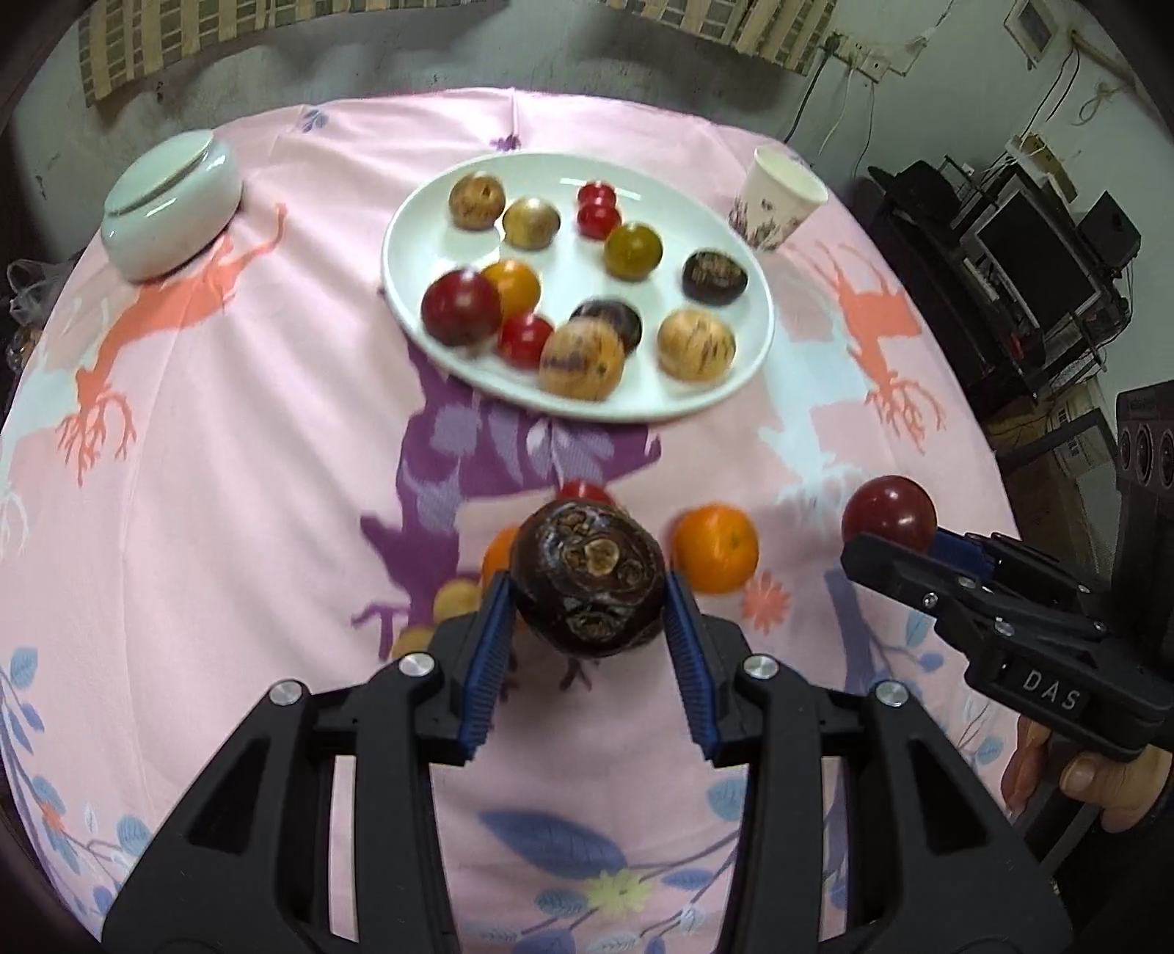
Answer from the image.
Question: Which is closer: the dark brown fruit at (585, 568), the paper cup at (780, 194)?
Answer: dark brown fruit

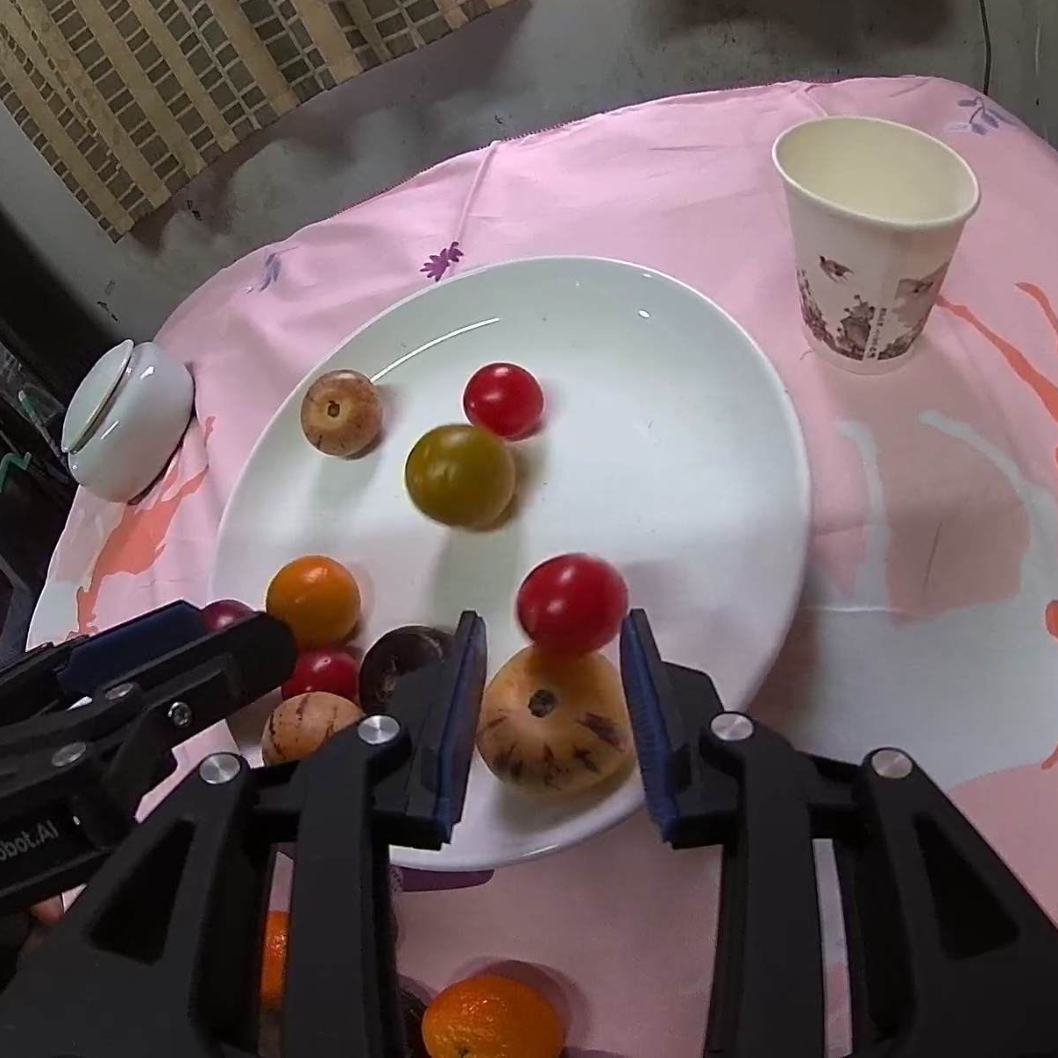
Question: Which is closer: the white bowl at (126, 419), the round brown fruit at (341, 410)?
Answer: round brown fruit

